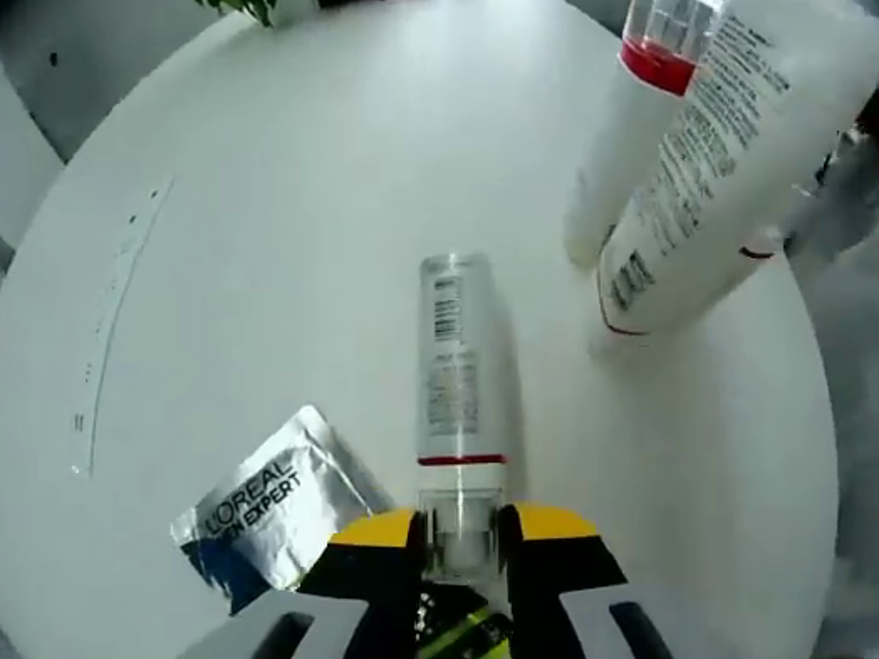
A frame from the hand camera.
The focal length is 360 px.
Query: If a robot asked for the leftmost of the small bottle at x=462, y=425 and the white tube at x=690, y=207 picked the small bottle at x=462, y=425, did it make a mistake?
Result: No.
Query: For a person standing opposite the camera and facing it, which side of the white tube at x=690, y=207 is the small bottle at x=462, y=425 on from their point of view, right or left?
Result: Right.
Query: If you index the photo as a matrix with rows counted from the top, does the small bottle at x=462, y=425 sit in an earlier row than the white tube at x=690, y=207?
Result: No.
